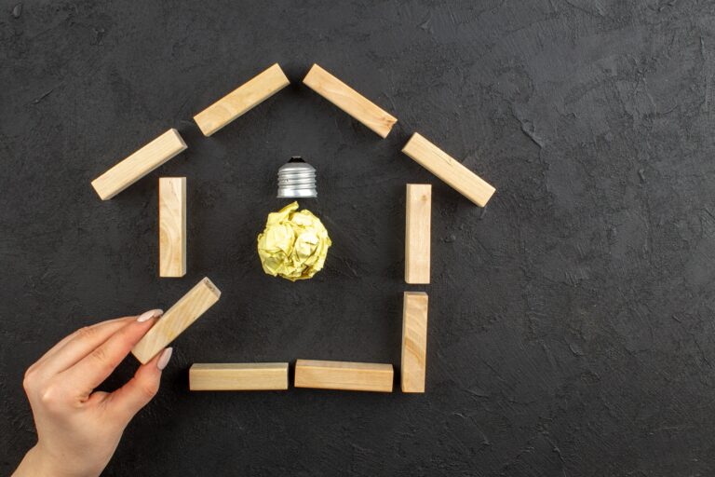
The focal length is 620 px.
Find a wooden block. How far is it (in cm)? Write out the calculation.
Pixel: (344, 375)
Endpoints: (295, 373), (391, 378)
Apparent span = √((391 − 295)² + (378 − 373)²) = 96 px
Real span ≈ 7.1 cm
Depth = focal length × real span / apparent span = 620 × 7.1 / 96 = 45.9 cm
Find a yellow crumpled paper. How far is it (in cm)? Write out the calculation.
Pixel: (293, 244)
Endpoints: (289, 279), (297, 202)
Apparent span = √((297 − 289)² + (279 − 202)²) = 77 px
Real span ≈ 5.2 cm
Depth = focal length × real span / apparent span = 620 × 5.2 / 77 = 41.9 cm
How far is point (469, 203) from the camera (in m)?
0.464
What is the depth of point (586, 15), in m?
0.458
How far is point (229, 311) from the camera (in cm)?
46.6
